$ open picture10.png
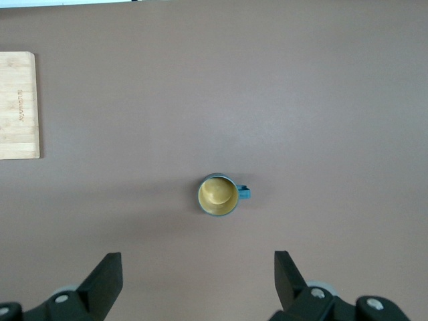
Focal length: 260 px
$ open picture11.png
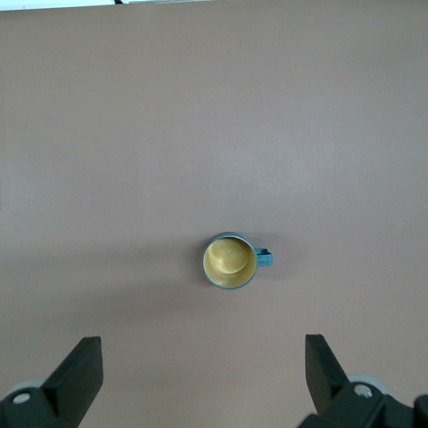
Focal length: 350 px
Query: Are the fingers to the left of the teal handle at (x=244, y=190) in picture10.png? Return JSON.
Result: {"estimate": true}
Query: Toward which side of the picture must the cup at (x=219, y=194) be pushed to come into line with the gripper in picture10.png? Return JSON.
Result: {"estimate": "left"}
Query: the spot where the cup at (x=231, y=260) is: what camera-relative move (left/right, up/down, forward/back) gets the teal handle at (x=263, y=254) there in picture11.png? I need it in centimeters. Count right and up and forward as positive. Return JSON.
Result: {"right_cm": -5.2, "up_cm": -1.4, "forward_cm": 3.3}
